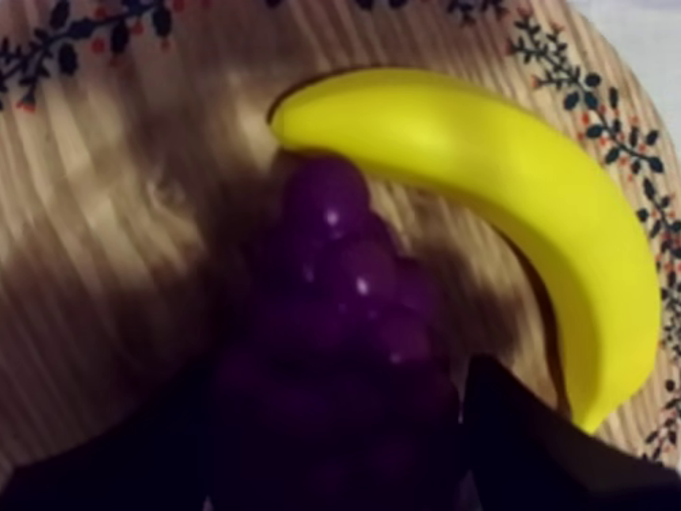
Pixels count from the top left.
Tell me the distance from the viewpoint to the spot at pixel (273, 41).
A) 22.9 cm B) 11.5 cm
B
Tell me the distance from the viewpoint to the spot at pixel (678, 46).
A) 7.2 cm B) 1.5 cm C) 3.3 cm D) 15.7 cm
D
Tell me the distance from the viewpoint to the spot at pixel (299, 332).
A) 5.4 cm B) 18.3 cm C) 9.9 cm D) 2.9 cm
C
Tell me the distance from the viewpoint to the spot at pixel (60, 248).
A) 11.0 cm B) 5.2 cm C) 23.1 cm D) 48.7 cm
A
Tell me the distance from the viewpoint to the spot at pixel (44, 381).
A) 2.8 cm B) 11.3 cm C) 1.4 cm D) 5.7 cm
B
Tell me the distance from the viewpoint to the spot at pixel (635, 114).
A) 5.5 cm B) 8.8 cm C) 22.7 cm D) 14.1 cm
D
